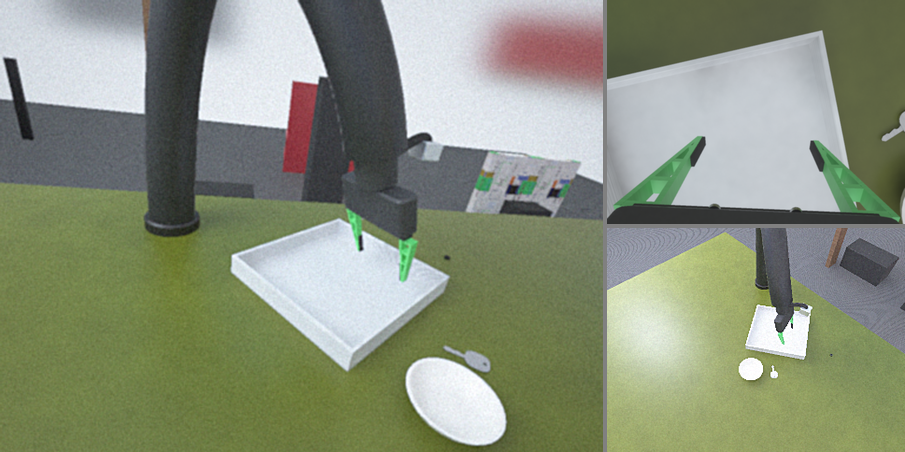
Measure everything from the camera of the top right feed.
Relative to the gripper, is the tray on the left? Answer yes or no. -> yes
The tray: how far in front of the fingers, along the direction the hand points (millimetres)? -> roughly 33 mm
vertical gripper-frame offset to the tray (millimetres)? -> 2 mm up
